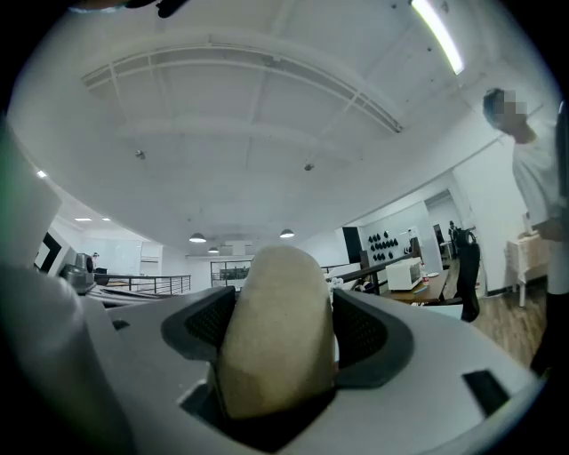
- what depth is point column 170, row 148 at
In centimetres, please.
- I'd estimate 215cm.
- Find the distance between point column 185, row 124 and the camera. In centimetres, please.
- Somewhere near 179cm.
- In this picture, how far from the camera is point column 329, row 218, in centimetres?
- I'd estimate 431cm.
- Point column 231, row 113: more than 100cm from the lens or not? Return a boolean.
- true
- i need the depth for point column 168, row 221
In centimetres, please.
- It's about 451cm away.
